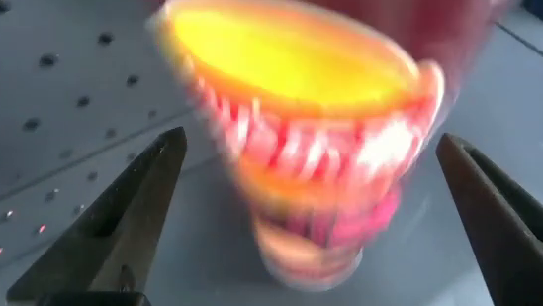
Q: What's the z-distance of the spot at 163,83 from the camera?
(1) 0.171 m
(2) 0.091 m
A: 1
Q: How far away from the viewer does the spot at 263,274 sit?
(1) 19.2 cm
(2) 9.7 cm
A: 1
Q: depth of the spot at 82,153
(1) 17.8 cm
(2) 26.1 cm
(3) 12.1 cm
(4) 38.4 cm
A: 1
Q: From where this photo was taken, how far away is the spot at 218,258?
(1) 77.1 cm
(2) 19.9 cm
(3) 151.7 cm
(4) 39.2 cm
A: 2
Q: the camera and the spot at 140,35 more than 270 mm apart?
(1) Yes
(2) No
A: 2
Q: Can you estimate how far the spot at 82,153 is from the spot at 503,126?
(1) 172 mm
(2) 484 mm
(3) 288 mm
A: 3
